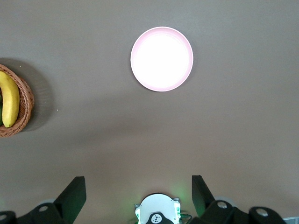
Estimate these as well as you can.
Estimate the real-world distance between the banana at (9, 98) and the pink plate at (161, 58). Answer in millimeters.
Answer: 491 mm.
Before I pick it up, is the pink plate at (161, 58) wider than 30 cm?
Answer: No.
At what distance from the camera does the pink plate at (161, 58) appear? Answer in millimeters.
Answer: 577 mm.
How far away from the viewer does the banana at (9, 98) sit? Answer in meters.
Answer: 0.56 m.
